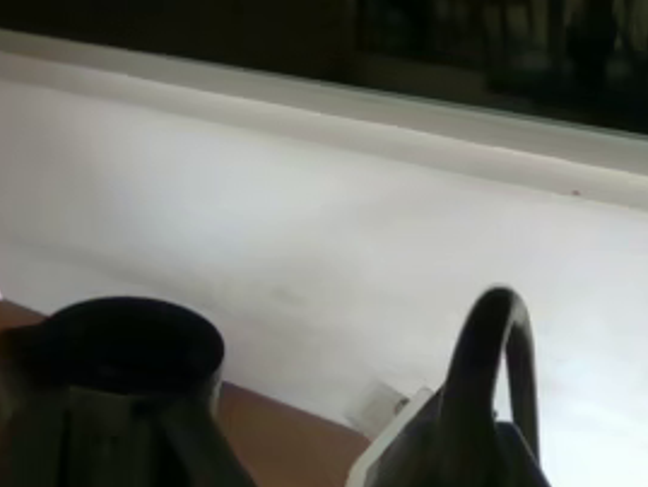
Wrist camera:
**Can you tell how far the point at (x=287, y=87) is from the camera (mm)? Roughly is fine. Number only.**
708

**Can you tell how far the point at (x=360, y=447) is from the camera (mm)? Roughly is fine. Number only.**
860

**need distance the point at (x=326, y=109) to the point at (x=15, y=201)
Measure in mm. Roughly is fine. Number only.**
494

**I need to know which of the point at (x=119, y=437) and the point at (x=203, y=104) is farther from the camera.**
point at (x=203, y=104)

